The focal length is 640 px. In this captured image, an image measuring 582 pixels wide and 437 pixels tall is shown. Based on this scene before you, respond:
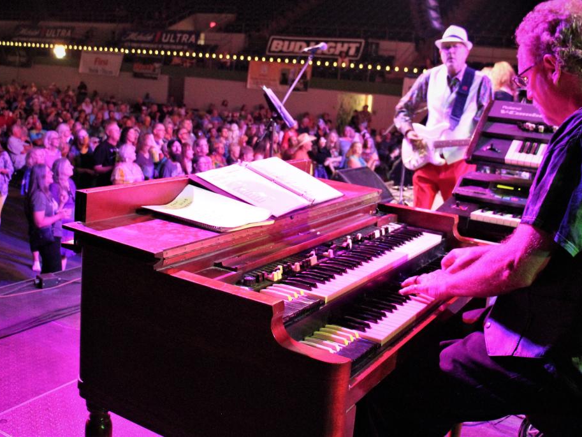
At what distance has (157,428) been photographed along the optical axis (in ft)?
7.29

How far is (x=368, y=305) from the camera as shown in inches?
99.6

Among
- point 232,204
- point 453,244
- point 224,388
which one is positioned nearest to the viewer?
point 224,388

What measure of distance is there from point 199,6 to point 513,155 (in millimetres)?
26185

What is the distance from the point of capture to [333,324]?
7.69 ft

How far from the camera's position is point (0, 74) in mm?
31776

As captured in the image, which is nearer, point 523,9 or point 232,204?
point 232,204

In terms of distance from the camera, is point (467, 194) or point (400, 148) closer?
point (467, 194)

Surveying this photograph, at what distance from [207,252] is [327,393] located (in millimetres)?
708

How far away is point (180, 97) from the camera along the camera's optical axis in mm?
25686

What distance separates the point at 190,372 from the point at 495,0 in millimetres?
22135

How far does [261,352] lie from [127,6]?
1201 inches

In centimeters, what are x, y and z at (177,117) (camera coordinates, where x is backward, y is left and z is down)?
(-1532, 273, -243)

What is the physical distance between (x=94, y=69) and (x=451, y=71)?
22.6m

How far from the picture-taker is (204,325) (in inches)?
79.9

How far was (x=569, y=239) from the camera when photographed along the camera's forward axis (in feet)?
5.80

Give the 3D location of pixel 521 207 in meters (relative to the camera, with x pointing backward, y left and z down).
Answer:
(-4.24, -1.51, -0.07)

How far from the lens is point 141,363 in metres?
2.23

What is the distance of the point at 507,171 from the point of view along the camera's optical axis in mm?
4787

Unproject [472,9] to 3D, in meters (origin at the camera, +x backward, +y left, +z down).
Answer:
(-21.48, -6.01, -6.95)

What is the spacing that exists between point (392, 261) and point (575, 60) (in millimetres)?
1100

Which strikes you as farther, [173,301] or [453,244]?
[453,244]

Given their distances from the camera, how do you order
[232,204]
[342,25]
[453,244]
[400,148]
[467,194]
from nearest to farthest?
[232,204]
[453,244]
[467,194]
[400,148]
[342,25]
